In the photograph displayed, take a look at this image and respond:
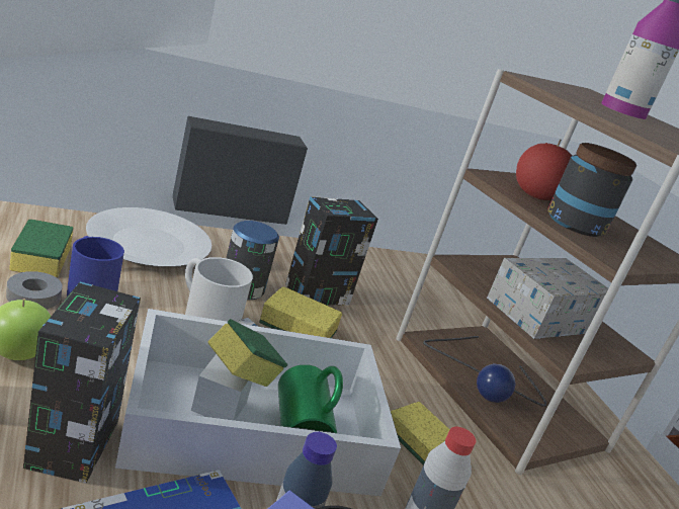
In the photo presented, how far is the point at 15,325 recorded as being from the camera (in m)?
0.802

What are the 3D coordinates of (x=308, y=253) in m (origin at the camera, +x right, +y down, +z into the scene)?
(-0.051, -0.002, 1.119)

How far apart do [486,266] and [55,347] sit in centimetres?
66.9

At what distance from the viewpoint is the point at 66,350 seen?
2.086 ft

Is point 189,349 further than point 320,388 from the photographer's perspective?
Yes

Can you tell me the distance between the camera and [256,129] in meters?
2.815

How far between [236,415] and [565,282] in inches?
18.47

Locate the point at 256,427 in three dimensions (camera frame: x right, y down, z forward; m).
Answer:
(-0.089, 0.185, 0.737)

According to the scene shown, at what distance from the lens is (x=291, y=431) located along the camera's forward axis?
0.747 meters

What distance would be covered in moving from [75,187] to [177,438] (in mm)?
2193

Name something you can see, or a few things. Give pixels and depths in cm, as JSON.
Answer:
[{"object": "bottle", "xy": [444, 473], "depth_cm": 72.4}, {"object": "jar", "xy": [592, 189], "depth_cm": 85.0}, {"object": "mug", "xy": [309, 398], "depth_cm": 81.9}, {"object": "box", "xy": [79, 380], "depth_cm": 65.0}]

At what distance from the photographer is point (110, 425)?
2.467ft

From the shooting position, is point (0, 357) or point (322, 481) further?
point (0, 357)

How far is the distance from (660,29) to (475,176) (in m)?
0.295

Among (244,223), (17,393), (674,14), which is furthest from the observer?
(244,223)

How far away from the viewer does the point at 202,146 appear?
266.2 cm

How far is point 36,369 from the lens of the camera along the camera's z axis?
2.121ft

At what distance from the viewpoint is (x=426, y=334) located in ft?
3.744
